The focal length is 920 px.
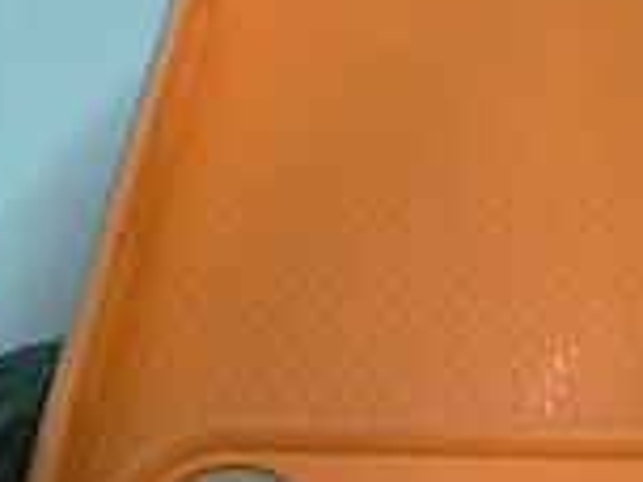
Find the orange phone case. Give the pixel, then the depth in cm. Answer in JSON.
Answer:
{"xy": [458, 251], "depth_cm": 9.1}

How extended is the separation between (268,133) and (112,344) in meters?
0.03

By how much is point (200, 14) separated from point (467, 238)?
0.05 m

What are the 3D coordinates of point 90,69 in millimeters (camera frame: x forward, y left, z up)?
(213, 52, 38)

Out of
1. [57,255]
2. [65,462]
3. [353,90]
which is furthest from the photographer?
[57,255]

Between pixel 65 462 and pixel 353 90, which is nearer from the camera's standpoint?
pixel 65 462

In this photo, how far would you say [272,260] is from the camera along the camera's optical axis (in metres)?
0.09

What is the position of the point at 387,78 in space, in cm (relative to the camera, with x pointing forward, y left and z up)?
(10.9, -0.8, 1.9)

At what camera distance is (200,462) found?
0.08m

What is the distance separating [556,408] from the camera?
0.256ft

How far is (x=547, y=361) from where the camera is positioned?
0.266 ft

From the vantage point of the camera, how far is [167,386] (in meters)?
0.08

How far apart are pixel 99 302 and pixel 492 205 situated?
4.0 cm

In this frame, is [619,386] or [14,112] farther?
[14,112]

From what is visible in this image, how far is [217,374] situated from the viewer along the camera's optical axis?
0.08 meters

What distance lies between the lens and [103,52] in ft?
0.71

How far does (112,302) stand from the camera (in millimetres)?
87

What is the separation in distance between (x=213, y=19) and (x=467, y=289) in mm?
55
